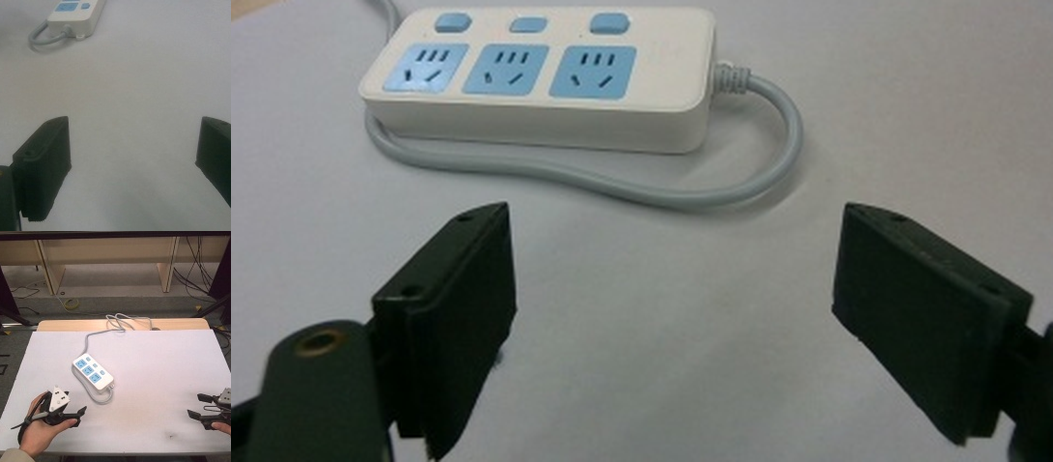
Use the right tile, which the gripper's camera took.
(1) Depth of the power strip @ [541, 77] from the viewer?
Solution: About 8 in.
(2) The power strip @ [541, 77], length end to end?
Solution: About 7 in.
